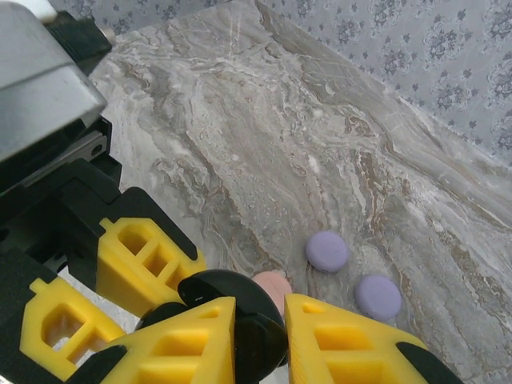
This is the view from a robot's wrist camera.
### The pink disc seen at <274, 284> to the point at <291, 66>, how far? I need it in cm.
41.8cm.

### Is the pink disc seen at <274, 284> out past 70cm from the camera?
No.

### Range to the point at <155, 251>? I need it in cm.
12.4cm.

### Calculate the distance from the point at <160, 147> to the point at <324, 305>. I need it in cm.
40.3cm.

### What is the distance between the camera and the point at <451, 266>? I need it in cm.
38.9cm.

